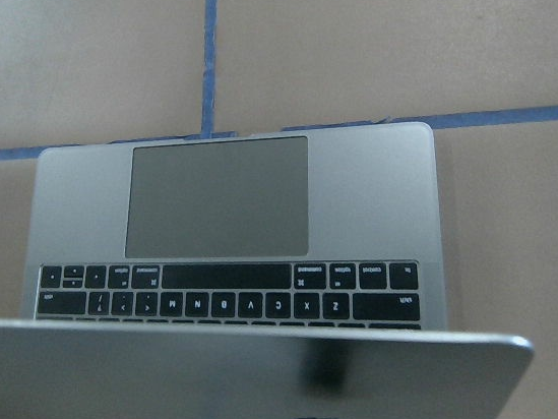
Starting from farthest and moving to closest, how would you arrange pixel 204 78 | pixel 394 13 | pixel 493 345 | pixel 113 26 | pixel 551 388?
pixel 113 26
pixel 204 78
pixel 394 13
pixel 551 388
pixel 493 345

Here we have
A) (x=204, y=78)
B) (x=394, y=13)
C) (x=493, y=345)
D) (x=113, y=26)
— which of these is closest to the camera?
(x=493, y=345)

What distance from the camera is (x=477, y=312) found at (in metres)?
0.29

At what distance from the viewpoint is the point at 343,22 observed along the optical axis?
1.154 feet

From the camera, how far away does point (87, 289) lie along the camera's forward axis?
346 mm

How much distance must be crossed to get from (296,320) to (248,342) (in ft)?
0.61

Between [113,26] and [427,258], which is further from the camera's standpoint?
[113,26]

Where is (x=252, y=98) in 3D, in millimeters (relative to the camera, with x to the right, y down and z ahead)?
(-20, -85, 356)

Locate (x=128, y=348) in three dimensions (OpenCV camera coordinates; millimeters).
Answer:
(-43, 40, 137)

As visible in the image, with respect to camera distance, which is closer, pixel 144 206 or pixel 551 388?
pixel 551 388

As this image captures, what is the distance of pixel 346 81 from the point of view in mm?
342

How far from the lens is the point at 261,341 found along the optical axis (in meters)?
0.12

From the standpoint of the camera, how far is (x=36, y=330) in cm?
13.2

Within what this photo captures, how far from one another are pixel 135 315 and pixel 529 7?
0.35m

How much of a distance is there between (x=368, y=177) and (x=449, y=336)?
0.21 m

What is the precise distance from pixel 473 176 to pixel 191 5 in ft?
0.85

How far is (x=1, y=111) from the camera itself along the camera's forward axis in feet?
1.34

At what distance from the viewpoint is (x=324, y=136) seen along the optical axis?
328 millimetres

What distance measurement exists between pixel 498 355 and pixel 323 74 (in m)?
0.27

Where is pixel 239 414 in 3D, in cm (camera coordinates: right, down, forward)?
(-1.4, 7.2, 16.8)

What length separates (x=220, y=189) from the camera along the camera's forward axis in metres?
0.34

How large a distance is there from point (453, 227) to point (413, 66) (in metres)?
0.12
